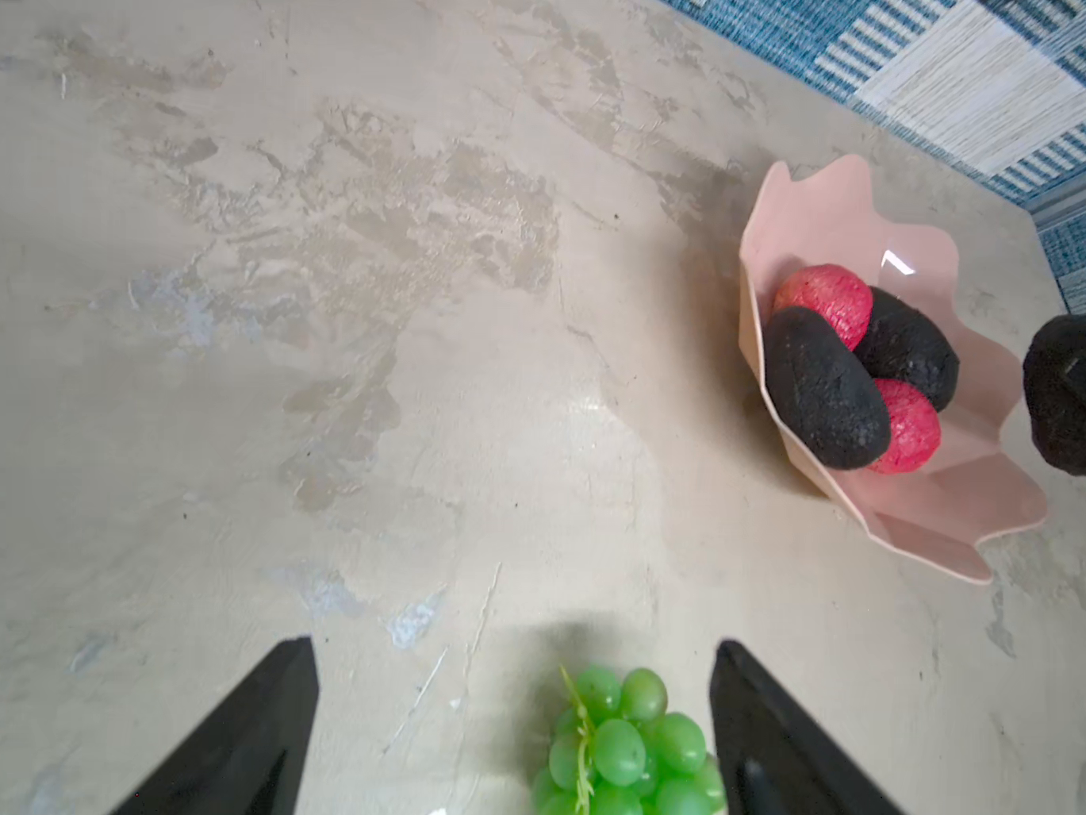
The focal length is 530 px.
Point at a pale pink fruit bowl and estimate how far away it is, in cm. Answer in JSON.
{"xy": [969, 497], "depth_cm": 34.8}
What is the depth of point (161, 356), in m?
0.211
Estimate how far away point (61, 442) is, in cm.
18.9
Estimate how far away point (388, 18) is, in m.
0.320
